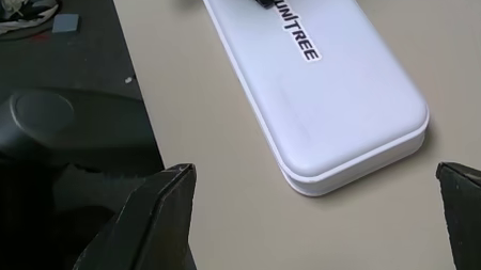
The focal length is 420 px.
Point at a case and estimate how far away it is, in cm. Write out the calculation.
Pixel: (322, 69)
Edge pixels: (242, 86), (371, 25)
Apparent size = √((371 − 242)² + (86 − 25)²) = 143 px
True size ≈ 8.8 cm
Depth = focal length × true size ÷ apparent size = 420 × 8.8 ÷ 143 = 25.8 cm
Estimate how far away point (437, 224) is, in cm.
21.9
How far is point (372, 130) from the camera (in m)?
0.231
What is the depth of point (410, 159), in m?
0.238
